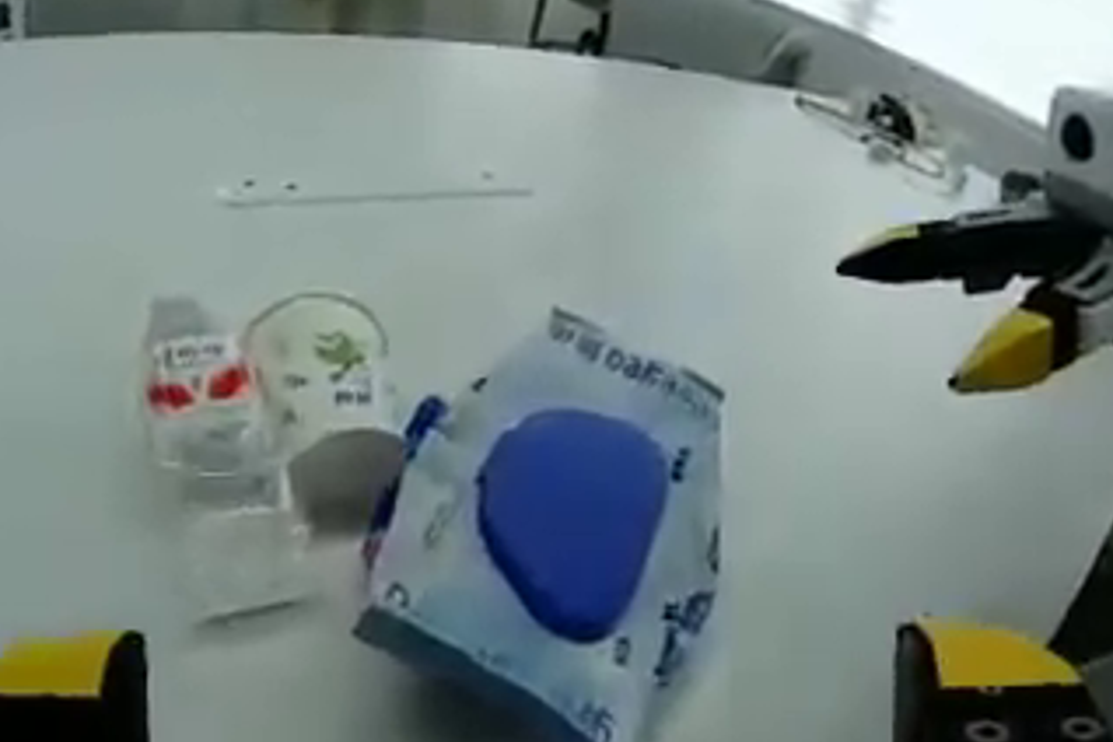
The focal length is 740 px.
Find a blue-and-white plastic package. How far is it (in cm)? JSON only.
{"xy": [544, 568], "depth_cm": 25.6}
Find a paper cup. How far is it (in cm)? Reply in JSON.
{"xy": [316, 348], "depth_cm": 31.8}
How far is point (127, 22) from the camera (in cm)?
105.8
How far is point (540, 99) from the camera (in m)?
1.012
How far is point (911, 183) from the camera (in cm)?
122.5
